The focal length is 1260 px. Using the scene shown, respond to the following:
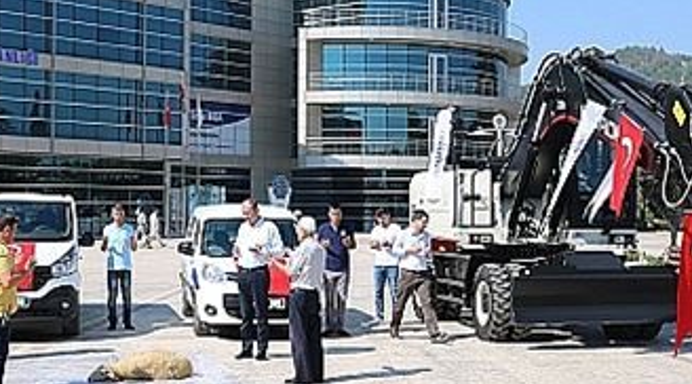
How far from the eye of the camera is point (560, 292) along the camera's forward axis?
17.2 m

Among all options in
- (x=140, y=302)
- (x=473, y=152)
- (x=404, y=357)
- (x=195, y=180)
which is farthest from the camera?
(x=195, y=180)

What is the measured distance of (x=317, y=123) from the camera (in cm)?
7656

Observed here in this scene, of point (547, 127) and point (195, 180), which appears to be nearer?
point (547, 127)

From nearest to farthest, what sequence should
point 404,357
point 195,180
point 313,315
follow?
point 313,315 < point 404,357 < point 195,180

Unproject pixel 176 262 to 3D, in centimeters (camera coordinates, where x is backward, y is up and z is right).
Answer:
(-4276, -241, -581)

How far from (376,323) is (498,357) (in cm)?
470

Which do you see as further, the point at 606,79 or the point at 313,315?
the point at 606,79

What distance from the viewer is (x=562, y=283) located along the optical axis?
17.2m

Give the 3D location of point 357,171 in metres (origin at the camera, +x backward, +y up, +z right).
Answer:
(-76.37, 1.20, 0.68)

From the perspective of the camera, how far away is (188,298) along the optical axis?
20600mm

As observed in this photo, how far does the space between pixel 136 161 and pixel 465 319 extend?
4917 centimetres

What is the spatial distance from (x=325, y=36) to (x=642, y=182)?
62038mm

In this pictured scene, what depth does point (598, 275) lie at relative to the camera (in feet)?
56.4

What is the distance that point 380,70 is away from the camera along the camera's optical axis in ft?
250

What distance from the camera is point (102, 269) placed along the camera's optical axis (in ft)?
121

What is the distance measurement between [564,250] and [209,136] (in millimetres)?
58401

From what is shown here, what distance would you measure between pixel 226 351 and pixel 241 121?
6220cm

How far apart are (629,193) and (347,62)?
2406 inches

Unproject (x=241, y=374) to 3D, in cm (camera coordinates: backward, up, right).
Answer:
(-1441, -211, -120)

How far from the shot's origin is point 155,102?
67.6 metres

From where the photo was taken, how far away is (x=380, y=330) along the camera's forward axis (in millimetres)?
19850

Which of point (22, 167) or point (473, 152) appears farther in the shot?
point (22, 167)
